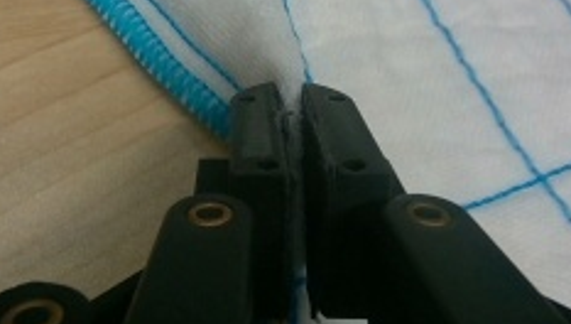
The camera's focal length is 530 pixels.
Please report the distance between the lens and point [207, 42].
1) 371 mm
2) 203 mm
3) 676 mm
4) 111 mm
4) 111 mm

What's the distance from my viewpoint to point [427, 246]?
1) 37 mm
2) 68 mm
2) 68 mm

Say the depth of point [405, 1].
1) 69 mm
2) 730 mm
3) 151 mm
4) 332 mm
3) 151 mm

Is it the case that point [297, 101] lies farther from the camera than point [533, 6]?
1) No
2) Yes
1) No

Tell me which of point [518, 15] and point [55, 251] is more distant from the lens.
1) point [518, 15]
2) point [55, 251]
1) point [518, 15]

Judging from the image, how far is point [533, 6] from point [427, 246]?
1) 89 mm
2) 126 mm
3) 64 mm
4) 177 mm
2) 126 mm

